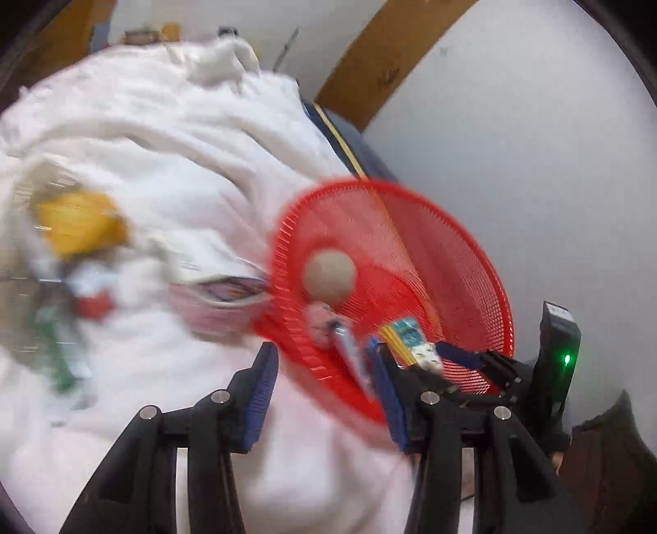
Which is nearer in depth, the teal pack at pixel (x=409, y=331) or the silver floral tube at pixel (x=349, y=353)?
The silver floral tube
Say how far the patterned pouch at pixel (x=230, y=288) is from the rumpled white duvet at pixel (x=164, y=144). [inches]
9.3 inches
What distance separates the beige ball at pixel (x=331, y=273) from the camera? [inches]
11.9 inches
The patterned pouch at pixel (x=230, y=288) vs the rumpled white duvet at pixel (x=164, y=144): is the first one nearer the camera? Reply YES or NO.
YES
How much distance separates the camera from the spot at pixel (x=403, y=115)? [inches]
53.8 inches
Not the pixel distance, the real one: how far is the silver floral tube at pixel (x=349, y=353) from the teal pack at pixel (x=409, y=331)? [inches]
3.8 inches
